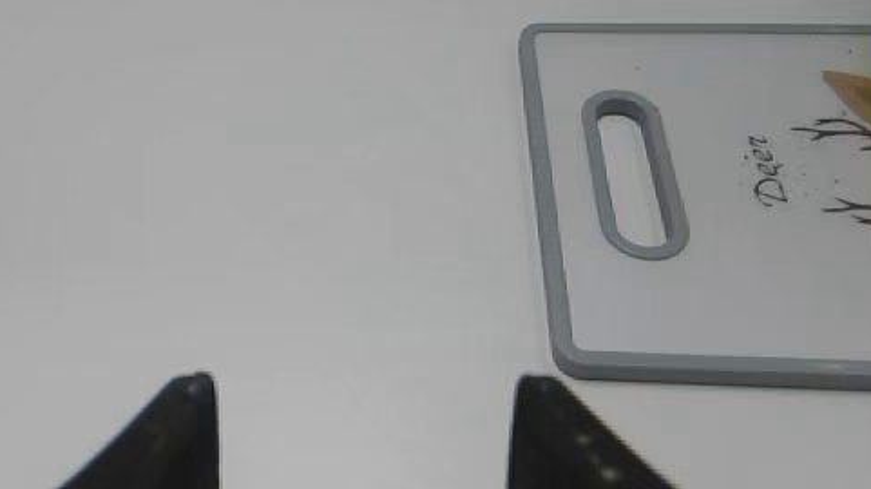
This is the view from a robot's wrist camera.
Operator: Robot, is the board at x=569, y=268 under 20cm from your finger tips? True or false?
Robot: False
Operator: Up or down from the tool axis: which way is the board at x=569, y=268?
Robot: Down
